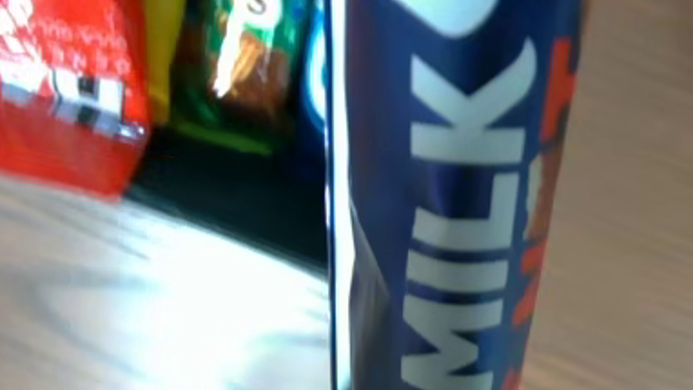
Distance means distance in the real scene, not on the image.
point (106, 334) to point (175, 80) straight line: 164 millimeters
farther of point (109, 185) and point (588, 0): point (588, 0)
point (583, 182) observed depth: 222 millimeters
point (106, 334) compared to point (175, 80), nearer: point (175, 80)
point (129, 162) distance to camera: 173 millimeters
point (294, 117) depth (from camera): 200 millimeters
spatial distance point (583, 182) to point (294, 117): 113 millimeters
